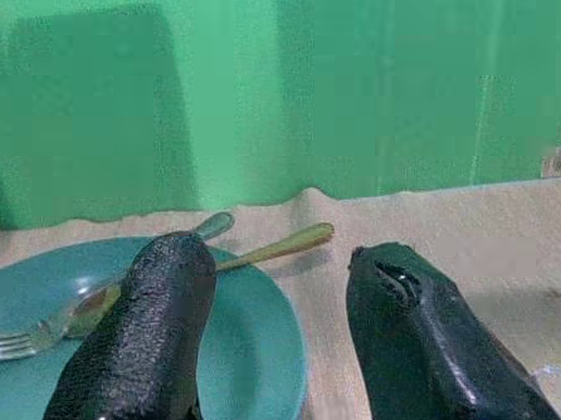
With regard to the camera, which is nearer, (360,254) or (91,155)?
(360,254)

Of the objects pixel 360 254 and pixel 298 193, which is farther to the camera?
pixel 298 193

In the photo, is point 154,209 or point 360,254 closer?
point 360,254

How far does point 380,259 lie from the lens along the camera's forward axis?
8.8 centimetres

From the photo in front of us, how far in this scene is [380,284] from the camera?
0.084m

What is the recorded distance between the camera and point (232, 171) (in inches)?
16.95

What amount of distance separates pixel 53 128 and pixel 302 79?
202 mm

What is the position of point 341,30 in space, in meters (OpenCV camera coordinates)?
(0.044, -0.131, 0.383)

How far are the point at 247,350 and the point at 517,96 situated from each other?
0.989 ft

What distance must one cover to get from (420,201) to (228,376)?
0.808 feet

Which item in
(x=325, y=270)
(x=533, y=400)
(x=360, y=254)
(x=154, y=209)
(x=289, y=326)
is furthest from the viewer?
(x=154, y=209)

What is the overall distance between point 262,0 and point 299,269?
194 mm

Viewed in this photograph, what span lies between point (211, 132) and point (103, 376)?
36.4cm

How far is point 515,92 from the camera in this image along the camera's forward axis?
0.416 meters

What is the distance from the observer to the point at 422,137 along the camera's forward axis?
0.428 metres

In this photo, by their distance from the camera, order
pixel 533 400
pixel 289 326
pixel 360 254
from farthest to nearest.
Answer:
pixel 289 326
pixel 360 254
pixel 533 400

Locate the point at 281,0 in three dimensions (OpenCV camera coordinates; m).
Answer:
(0.000, -0.150, 0.371)

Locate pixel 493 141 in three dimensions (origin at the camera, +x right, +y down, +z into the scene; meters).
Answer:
(0.173, -0.056, 0.435)

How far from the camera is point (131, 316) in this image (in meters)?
0.069

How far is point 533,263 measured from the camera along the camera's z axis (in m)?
0.357

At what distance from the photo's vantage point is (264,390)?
23.7cm

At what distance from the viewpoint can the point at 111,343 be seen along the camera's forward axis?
65mm

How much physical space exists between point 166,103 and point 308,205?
141 millimetres
